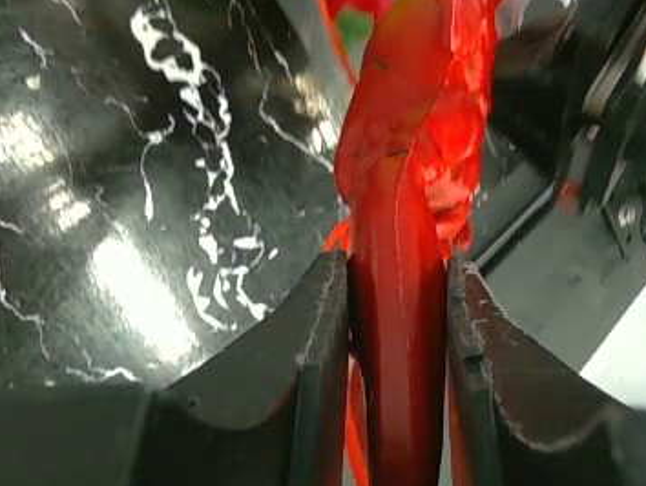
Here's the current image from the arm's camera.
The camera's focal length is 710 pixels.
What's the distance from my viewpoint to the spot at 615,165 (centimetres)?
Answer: 25.0
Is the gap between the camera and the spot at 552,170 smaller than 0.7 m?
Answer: yes
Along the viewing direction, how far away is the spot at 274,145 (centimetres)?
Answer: 38.4
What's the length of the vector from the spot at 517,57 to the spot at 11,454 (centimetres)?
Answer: 27.1
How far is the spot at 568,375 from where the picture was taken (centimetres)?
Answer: 8.1
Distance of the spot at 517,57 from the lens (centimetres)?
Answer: 27.6
